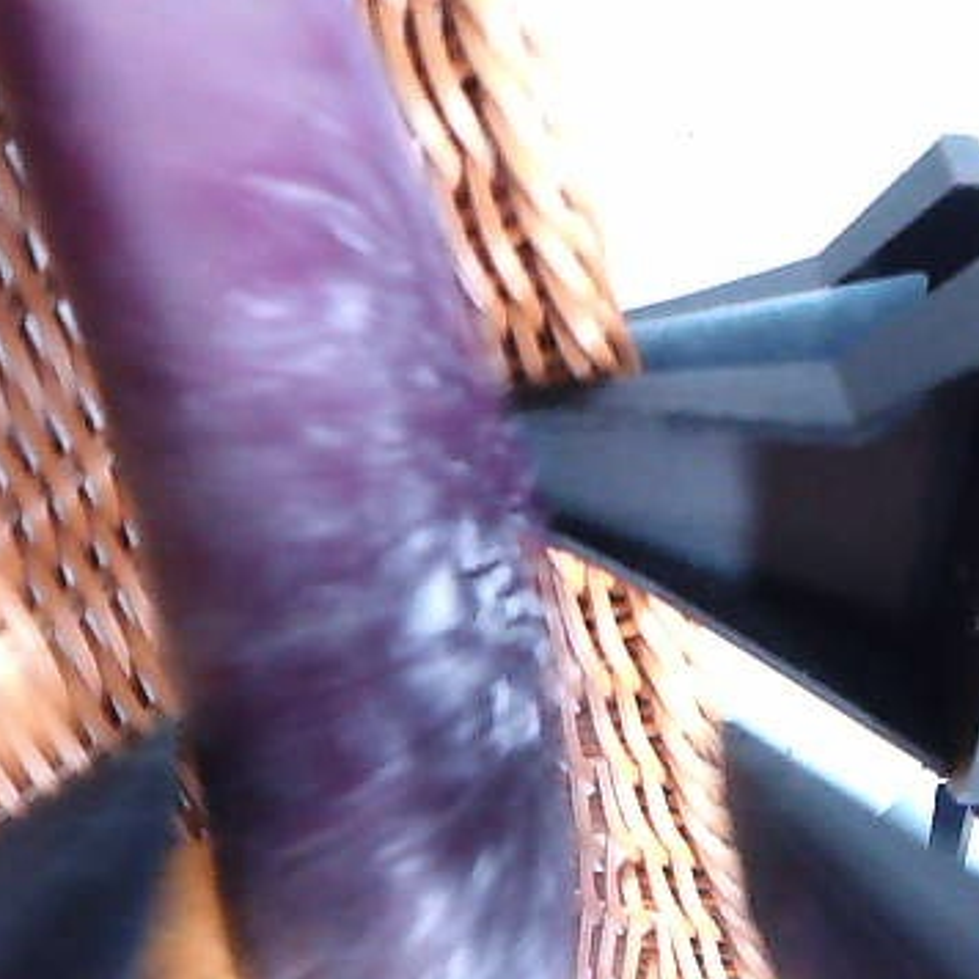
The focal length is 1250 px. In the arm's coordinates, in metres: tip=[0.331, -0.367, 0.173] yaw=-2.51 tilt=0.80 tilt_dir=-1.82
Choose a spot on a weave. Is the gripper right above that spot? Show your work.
Weave: at (78, 559)
Where the gripper would land: (449, 752)
Error right in the picture: about -0.008 m
Error up in the picture: about 0.025 m
Picture right, in the arm's axes = (cos(yaw), sin(yaw)) = (cos(-2.51), sin(-2.51)) = (-0.807, -0.590)
Picture up, in the arm's axes = (-sin(yaw), cos(yaw)) = (0.590, -0.807)
Move = error right * picture right + error up * picture up = -0.008 * (-0.807, -0.590) + 0.025 * (0.590, -0.807) = (0.021, -0.015) m
New position = tip + move = (0.331, -0.367) + (0.021, -0.015) = (0.352, -0.382) m
Length of the move = sqrt(0.021^2 + (-0.015)^2) = 0.026 m
Lined up (within 0.02 m)? 0.026 >= 0.02, so no
